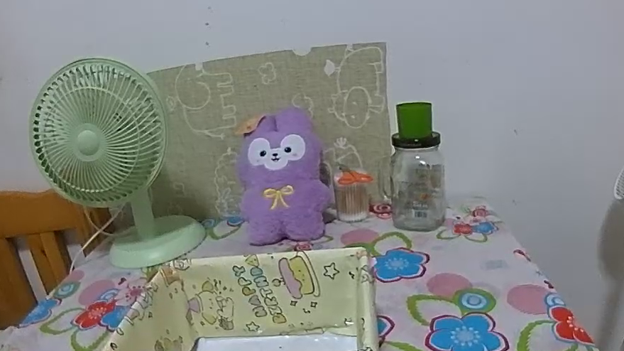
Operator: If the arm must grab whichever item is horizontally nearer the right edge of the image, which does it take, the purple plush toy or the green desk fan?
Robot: The purple plush toy
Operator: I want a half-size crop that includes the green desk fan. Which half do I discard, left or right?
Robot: Right
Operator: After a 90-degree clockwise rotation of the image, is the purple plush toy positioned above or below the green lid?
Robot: Above
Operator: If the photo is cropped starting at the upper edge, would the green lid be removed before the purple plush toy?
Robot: Yes
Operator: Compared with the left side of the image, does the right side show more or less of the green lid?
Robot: More
